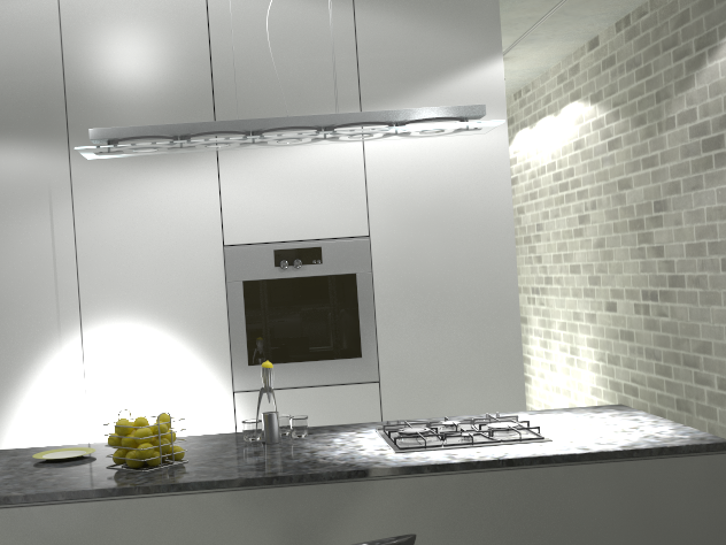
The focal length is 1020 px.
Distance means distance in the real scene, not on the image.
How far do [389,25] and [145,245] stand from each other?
1571 mm

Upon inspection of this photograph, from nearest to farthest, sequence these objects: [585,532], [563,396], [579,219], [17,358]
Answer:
[585,532], [17,358], [579,219], [563,396]

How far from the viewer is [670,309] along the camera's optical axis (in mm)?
5980

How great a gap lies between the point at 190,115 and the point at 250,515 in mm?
2414

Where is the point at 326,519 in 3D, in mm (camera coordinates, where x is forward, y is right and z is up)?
(2963, -106, -718)

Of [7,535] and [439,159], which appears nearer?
[7,535]

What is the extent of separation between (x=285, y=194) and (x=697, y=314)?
7.78 ft

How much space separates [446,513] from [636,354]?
3.82 meters

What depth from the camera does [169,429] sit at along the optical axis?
10.7 ft

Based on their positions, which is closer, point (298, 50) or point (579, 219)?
point (298, 50)

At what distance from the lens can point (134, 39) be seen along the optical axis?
4.78 m

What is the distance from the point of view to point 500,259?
497 cm

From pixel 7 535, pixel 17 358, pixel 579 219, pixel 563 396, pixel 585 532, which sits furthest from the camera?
pixel 563 396

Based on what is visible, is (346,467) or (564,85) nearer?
(346,467)

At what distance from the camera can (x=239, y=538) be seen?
9.63ft

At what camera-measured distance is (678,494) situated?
3081mm

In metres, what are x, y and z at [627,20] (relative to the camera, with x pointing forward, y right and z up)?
(6.31, 1.59, 1.52)

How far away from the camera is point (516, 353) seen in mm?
4974

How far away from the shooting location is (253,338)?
482 cm

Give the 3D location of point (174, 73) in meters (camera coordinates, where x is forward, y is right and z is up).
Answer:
(4.80, -0.90, 0.95)

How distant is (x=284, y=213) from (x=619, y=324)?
9.46 feet

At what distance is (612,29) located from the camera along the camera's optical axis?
6564 millimetres

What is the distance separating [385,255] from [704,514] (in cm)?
218
